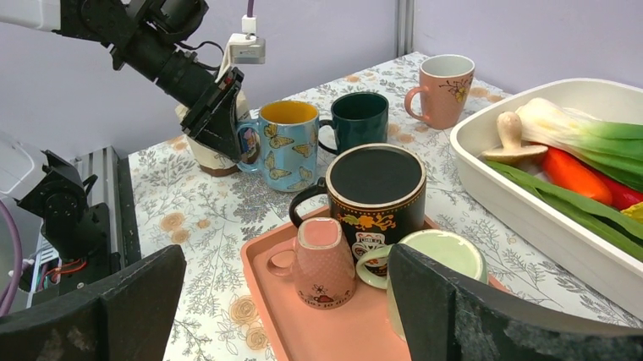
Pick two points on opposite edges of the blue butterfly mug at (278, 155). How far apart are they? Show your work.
True size: about 13.3 cm
Edges: (278, 101), (278, 190)
Apparent size = 190 - 101 = 89 px
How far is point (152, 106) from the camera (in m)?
0.78
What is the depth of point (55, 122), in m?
0.72
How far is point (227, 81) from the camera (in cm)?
46.4
